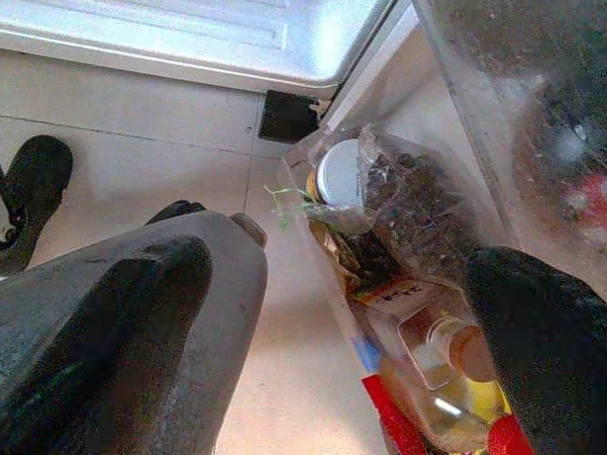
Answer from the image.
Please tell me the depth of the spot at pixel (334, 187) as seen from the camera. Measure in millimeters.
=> Roughly 384 mm
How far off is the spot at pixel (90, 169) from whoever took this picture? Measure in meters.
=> Roughly 0.565 m
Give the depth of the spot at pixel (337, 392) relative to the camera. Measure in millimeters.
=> Roughly 595 mm
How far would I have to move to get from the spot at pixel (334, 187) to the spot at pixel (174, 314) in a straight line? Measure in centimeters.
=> Roughly 31.2 cm
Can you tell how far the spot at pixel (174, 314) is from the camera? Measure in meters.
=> Roughly 0.082 m
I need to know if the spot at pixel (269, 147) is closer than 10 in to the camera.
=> Nope
